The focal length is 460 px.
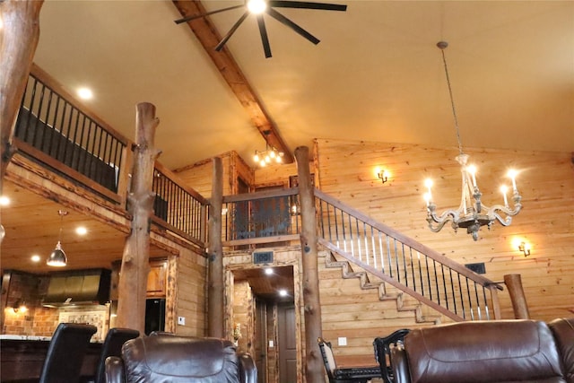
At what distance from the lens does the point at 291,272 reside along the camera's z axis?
26.2ft

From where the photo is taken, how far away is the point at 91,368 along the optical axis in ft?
11.5

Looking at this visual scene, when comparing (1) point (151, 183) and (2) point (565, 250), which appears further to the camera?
(2) point (565, 250)

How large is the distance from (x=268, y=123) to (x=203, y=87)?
6.12 ft

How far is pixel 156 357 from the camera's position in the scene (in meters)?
2.22

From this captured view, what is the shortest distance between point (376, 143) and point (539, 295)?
399 cm

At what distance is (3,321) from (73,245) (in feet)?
7.88

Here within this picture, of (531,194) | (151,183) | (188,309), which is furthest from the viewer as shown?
(531,194)

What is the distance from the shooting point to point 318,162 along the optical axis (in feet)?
31.3

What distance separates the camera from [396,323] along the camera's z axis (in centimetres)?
645

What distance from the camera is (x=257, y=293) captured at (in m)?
9.93

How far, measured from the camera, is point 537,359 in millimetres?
2037

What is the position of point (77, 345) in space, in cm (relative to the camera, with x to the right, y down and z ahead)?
(-125, 92, 272)

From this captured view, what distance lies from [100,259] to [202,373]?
534 centimetres

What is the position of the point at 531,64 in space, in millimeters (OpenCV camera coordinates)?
(3019, -1573, 5645)

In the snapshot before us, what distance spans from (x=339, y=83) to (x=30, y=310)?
650cm

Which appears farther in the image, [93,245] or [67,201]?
[93,245]

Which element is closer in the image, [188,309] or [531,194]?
[188,309]

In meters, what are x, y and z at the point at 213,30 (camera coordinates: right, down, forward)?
(-1.03, -2.28, 6.45)

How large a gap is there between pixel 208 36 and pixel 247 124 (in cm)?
296

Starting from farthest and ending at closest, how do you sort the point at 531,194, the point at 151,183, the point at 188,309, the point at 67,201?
the point at 531,194
the point at 188,309
the point at 151,183
the point at 67,201

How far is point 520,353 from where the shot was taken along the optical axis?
80.7 inches

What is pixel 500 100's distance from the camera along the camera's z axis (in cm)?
658
